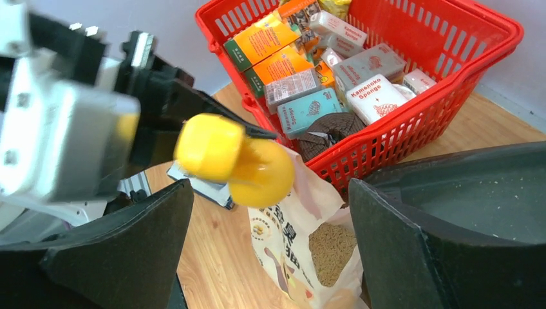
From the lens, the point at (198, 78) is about 79.2 centimetres away.
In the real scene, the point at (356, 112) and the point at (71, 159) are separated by 44.1 centimetres, point to point.
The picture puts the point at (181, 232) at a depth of 13.1 centimetres.
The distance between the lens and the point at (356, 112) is 46.9 centimetres.
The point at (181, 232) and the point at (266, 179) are 8.5 centimetres apart.
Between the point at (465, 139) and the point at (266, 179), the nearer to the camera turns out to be the point at (266, 179).
